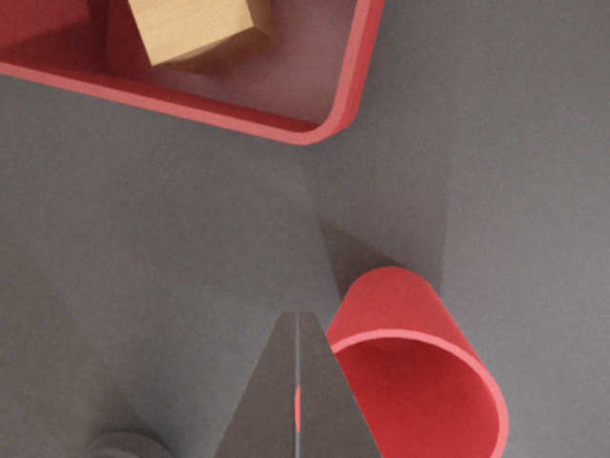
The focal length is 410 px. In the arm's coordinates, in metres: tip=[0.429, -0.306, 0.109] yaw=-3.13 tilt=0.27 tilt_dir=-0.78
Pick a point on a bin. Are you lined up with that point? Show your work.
Bin: at (244, 82)
Spot straight below the gripper: (333, 229)
Offset right in the picture ≈ -0.051 m
Offset up in the picture ≈ 0.082 m
Picture right, in the arm's axes = (cos(yaw), sin(yaw)) = (cos(-3.13), sin(-3.13)) = (-1.000, -0.012)
Picture up, in the arm's axes = (-sin(yaw), cos(yaw)) = (0.012, -1.000)
Move = offset right × picture right + offset up × picture up = -0.051 × (-1.000, -0.012) + 0.082 × (0.012, -1.000) = (0.052, -0.081) m
Goal = tip + move = (0.429, -0.306) + (0.052, -0.081) = (0.481, -0.387) m
Distance to move = √(0.052² + (-0.081)²) = 0.096 m
Lined up (within 0.02 m)? 0.096 ≥ 0.02, so no
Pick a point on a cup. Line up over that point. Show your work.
Cup: at (414, 374)
Spot straight below the gripper: (333, 229)
Offset right in the picture ≈ 0.050 m
Offset up in the picture ≈ -0.075 m
Picture right, in the arm's axes = (cos(yaw), sin(yaw)) = (cos(-3.13), sin(-3.13)) = (-1.000, -0.012)
Picture up, in the arm's axes = (-sin(yaw), cos(yaw)) = (0.012, -1.000)
Move = offset right × picture right + offset up × picture up = 0.050 × (-1.000, -0.012) + (-0.075) × (0.012, -1.000) = (-0.051, 0.074) m
Goal = tip + move = (0.429, -0.306) + (-0.051, 0.074) = (0.378, -0.232) m
Distance to move = √((-0.051)² + 0.074²) = 0.090 m
Lined up before moving (within 0.02 m)? 0.090 ≥ 0.02, so no
